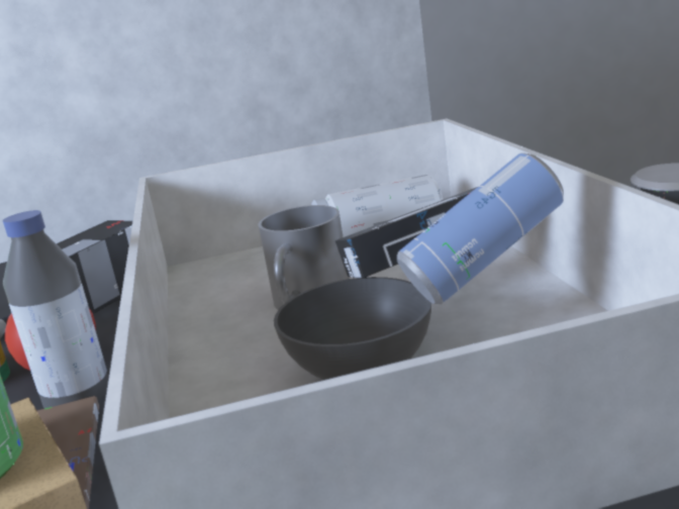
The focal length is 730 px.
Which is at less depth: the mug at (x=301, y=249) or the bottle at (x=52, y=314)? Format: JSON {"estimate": "bottle"}
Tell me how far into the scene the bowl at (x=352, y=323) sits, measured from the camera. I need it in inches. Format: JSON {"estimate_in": 25.7}
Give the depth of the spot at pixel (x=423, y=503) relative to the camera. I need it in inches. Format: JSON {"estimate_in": 15.6}
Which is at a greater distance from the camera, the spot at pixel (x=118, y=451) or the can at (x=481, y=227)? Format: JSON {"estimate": "can at (x=481, y=227)"}
